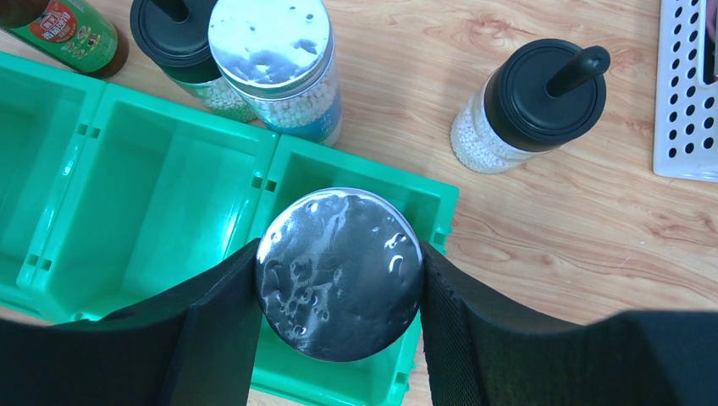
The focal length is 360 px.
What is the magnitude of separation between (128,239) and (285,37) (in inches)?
8.91

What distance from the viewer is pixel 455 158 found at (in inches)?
12.28

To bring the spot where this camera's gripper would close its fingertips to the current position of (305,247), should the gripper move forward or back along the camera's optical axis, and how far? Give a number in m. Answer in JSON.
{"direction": "back", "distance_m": 0.030}

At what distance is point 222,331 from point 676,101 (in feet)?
1.218

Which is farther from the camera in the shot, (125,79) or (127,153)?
(125,79)

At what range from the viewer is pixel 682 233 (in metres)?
0.305

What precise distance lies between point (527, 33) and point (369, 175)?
0.215 m

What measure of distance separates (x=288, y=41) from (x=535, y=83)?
0.453ft

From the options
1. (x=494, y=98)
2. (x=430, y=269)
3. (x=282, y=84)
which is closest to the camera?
(x=430, y=269)

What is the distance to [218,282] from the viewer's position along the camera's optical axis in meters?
0.099

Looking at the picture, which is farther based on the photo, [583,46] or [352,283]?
[583,46]

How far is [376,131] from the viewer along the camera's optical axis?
314mm

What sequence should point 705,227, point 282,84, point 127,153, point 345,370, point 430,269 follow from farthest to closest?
point 705,227, point 345,370, point 127,153, point 282,84, point 430,269

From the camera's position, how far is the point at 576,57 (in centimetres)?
17.2

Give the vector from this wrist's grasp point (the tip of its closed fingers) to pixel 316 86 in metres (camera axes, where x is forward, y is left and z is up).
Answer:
(0.031, 0.014, 0.076)

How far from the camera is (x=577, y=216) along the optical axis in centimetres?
30.7

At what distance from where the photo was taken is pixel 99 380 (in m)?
0.056

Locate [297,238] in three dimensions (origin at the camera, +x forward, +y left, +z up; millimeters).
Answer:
(119, 19, -13)

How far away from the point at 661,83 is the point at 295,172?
31.7 cm

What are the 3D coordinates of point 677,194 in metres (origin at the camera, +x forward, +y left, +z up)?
(0.308, -0.275, 0.006)

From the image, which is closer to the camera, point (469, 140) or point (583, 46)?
point (469, 140)

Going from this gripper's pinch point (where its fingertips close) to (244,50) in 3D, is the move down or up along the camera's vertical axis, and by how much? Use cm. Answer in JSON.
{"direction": "up", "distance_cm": 8.8}

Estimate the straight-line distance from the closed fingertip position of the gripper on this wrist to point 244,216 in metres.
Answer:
0.105

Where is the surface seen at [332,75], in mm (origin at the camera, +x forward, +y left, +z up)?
(198, 13, 68)

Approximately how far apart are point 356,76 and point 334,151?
11.6 centimetres

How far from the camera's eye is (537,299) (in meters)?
0.302

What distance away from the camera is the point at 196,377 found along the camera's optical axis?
8.2 cm
